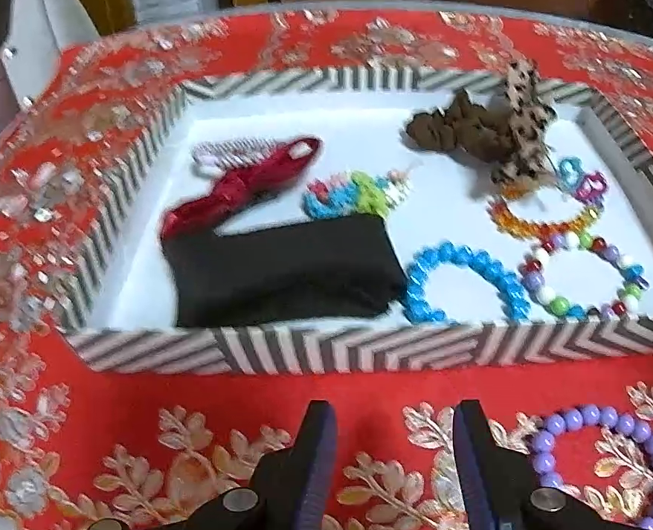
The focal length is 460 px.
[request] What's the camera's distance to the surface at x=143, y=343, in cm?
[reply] Roughly 18.2 cm.
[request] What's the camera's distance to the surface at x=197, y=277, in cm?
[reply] Roughly 19.6 cm.
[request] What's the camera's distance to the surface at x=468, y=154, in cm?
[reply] Roughly 29.5 cm.
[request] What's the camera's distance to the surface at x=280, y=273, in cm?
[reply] Roughly 19.6 cm.
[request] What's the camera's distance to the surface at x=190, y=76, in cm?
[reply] Roughly 42.5 cm.
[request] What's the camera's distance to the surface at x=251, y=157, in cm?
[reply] Roughly 30.5 cm.
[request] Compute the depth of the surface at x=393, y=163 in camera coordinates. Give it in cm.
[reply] Approximately 29.1 cm.
